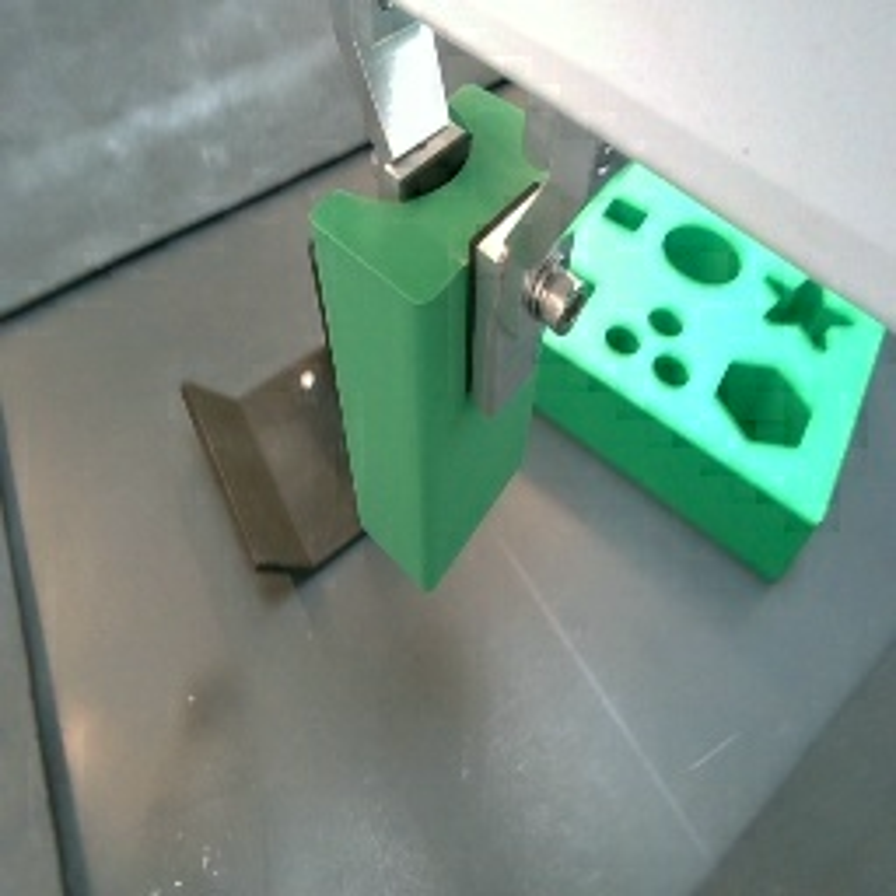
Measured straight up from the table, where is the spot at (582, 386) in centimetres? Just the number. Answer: 3.8
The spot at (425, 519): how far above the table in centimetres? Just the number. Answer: 14.6
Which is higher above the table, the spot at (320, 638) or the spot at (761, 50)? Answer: spot at (761, 50)
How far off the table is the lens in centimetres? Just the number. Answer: 28.8
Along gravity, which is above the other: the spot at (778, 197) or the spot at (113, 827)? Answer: spot at (778, 197)
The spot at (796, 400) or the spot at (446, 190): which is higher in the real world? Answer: spot at (446, 190)
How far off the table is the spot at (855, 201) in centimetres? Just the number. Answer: 25.4
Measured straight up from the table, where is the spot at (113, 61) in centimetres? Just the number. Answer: 8.3
